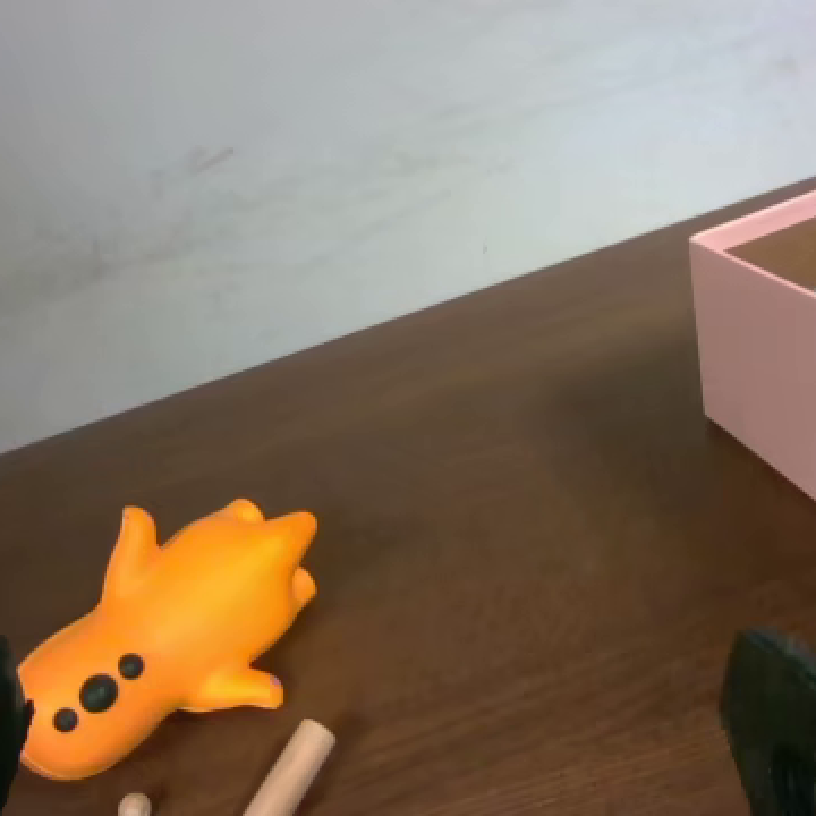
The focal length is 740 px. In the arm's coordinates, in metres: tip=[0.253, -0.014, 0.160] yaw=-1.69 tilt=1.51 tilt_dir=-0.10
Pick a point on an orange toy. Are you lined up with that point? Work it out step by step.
Orange toy: at (205, 597)
Going straight down, the gripper lands: below the picture
Offset right in the picture ~ -0.112 m
Offset up in the picture ~ 0.164 m
Picture right, in the arm's axes = (cos(yaw), sin(yaw)) = (cos(-1.69), sin(-1.69)) = (-0.119, -0.993)
Picture up, in the arm's axes = (-sin(yaw), cos(yaw)) = (0.993, -0.119)
Move = offset right * picture right + offset up * picture up = -0.112 * (-0.119, -0.993) + 0.164 * (0.993, -0.119) = (0.176, 0.092) m
Target = tip + move = (0.253, -0.014) + (0.176, 0.092) = (0.429, 0.078) m
Distance to move = sqrt(0.176**2 + 0.092**2) = 0.199 m
Lined up (within 0.02 m)? 0.199 >= 0.02, so no
